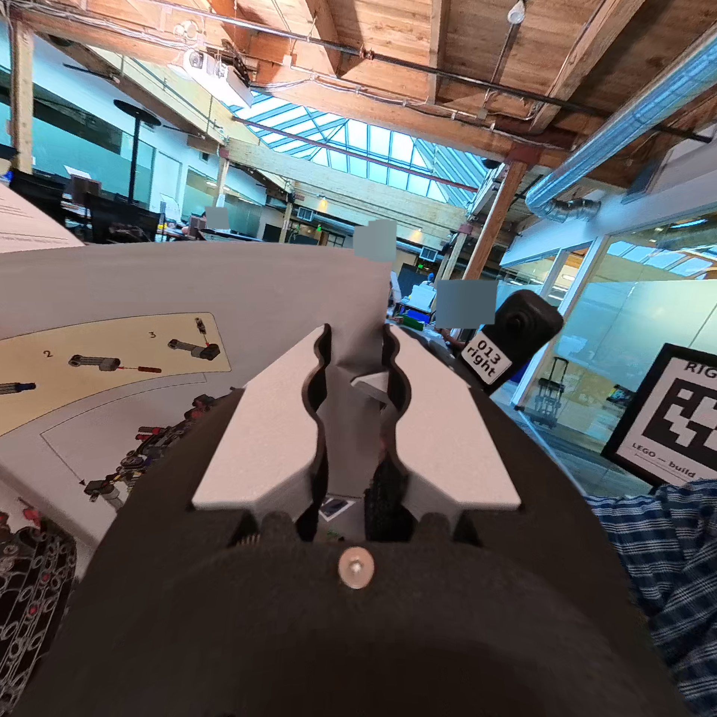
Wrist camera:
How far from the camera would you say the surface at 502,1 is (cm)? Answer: Around 244.8 cm
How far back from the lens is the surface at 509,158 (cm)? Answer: Around 355.3 cm
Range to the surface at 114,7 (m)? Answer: Around 4.009 m
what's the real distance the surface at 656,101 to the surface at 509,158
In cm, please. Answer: Around 186.3 cm
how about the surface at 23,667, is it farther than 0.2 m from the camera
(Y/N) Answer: N
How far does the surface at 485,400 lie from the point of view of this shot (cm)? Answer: Around 8.9 cm
